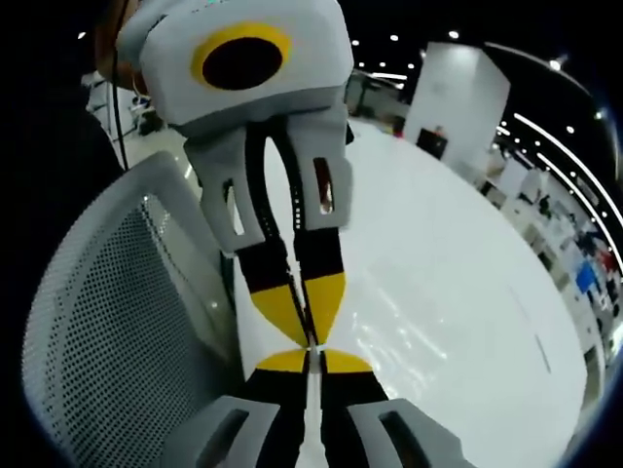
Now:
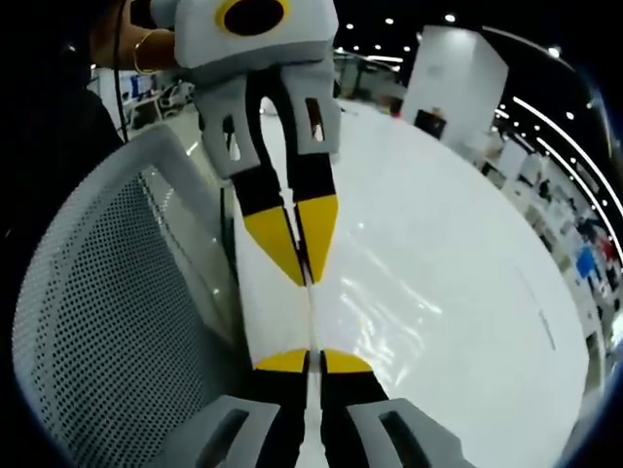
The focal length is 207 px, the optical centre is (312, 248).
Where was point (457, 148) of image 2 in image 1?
[458, 168]
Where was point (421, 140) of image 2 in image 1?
[422, 162]
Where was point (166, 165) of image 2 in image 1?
[165, 192]
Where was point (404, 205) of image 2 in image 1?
[404, 235]
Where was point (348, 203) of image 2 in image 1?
[348, 234]
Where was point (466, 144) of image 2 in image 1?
[467, 163]
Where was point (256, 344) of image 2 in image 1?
hidden
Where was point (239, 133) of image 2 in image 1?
[236, 189]
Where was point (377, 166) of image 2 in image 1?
[378, 192]
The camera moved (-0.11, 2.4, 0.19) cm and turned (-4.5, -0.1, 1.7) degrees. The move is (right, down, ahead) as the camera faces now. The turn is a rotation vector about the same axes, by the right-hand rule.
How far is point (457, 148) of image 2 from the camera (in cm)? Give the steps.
In image 1: (458, 168)
Lens distortion: too large to triangulate
Depth ≈ 175.5 cm
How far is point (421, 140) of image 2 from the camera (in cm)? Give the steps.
In image 1: (422, 162)
Lens distortion: too large to triangulate
Depth ≈ 85.8 cm
